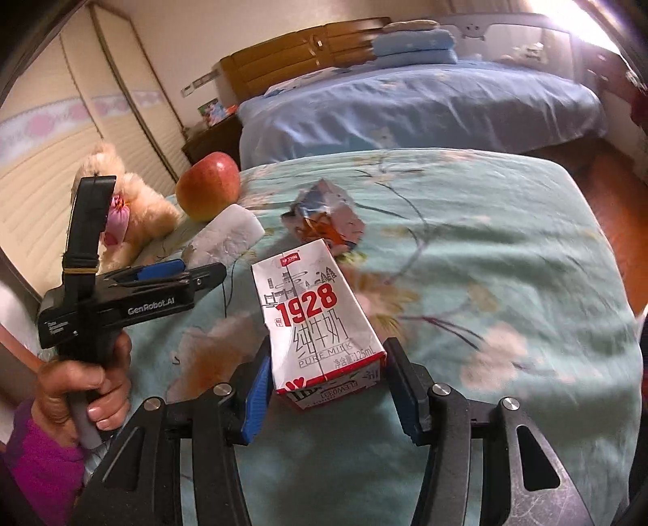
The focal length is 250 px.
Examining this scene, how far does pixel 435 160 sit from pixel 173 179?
1760mm

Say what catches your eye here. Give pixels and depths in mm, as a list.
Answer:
- crumpled silver foil wrapper (324,219): 159 mm
- mint-green floral bedcover (506,251): 131 mm
- small white-and-red milk carton (320,336): 100 mm

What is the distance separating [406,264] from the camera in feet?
0.499

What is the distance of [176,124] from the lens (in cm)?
158.3

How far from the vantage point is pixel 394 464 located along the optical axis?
8.3 cm

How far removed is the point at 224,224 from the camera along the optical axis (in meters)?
0.213

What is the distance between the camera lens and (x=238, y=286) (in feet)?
0.633

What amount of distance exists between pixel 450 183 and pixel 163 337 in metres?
0.289

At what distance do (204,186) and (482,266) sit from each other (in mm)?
284

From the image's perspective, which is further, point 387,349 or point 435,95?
point 435,95

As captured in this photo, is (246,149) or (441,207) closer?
(441,207)

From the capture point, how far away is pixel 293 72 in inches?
63.46

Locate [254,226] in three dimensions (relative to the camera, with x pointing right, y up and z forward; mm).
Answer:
(-66, 45, 212)

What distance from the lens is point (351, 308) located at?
4.23 inches

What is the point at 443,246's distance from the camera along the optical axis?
0.151 metres

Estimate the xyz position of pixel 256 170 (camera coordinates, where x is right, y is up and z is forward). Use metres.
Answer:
(-0.112, 0.165, 0.348)

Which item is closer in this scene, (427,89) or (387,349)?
(387,349)

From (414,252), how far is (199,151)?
6.936 ft
